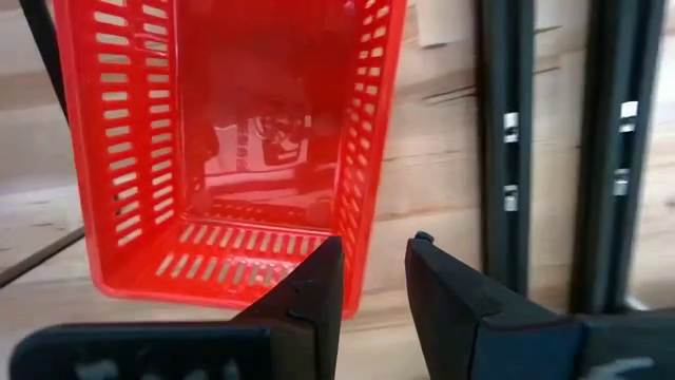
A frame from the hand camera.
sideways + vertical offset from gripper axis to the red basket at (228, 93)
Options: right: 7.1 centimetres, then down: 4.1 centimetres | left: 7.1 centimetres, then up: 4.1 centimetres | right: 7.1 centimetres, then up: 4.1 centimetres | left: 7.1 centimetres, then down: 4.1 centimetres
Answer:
left: 7.1 centimetres, then up: 4.1 centimetres
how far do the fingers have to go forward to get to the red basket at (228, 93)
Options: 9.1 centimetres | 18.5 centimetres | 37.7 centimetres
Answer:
9.1 centimetres
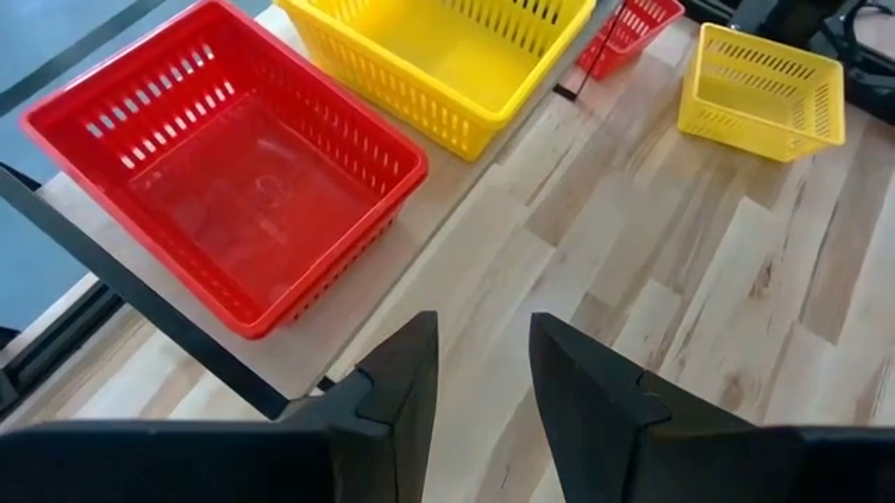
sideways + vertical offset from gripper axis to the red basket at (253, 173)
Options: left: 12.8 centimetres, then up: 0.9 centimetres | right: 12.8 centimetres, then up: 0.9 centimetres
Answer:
left: 12.8 centimetres, then up: 0.9 centimetres
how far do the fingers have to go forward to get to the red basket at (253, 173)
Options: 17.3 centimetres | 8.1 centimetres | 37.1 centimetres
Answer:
17.3 centimetres
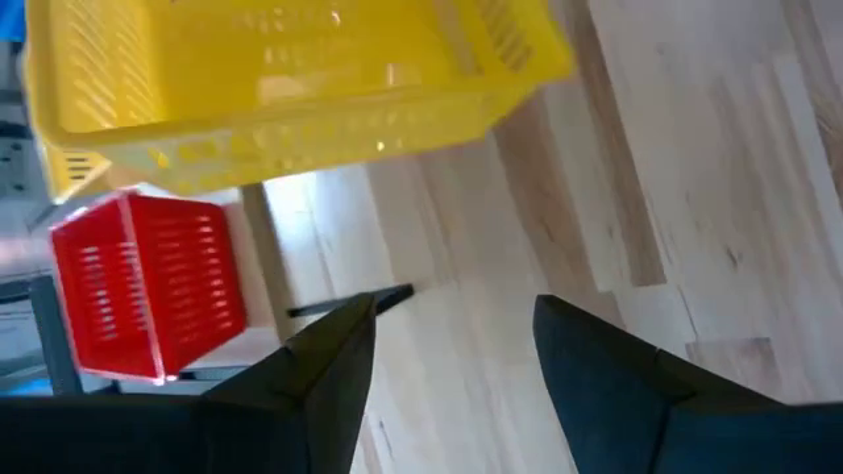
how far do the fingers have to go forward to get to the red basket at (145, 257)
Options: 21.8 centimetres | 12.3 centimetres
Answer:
12.3 centimetres
